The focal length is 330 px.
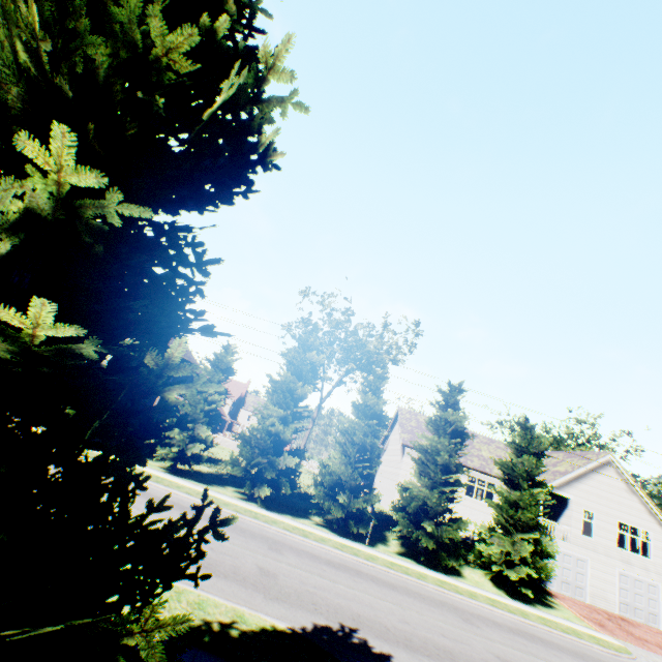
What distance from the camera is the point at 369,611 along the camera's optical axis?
34.2 ft

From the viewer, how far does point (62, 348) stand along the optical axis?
6.89 ft

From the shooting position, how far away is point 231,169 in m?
3.58

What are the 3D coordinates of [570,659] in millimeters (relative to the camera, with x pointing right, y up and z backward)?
(9162, -12565, -12664)

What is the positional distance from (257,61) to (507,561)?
26.3 m

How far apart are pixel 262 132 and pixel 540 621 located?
23.5m

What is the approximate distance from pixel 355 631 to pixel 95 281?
10663mm

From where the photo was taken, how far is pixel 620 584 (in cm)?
2488

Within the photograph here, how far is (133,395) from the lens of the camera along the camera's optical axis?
259 centimetres

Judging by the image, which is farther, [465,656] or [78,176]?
[465,656]

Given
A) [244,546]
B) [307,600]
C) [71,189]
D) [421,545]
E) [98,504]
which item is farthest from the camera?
[421,545]

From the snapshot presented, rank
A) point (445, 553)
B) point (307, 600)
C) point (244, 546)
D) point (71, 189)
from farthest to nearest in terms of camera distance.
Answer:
point (445, 553) > point (244, 546) > point (307, 600) > point (71, 189)

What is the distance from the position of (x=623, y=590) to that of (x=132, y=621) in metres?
36.0

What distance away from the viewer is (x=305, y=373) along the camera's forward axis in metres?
22.2

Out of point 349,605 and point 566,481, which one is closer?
point 349,605

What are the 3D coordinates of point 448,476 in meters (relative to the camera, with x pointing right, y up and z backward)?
(7.34, -9.08, -20.69)

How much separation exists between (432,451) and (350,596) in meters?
12.3

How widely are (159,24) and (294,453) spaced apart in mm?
22165

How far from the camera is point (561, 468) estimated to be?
2848 centimetres

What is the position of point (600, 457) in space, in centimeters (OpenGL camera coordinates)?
(2234, -1050, -2744)

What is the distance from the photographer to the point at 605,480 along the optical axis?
2733cm

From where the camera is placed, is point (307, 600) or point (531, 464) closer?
point (307, 600)

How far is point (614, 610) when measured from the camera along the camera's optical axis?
24234 millimetres
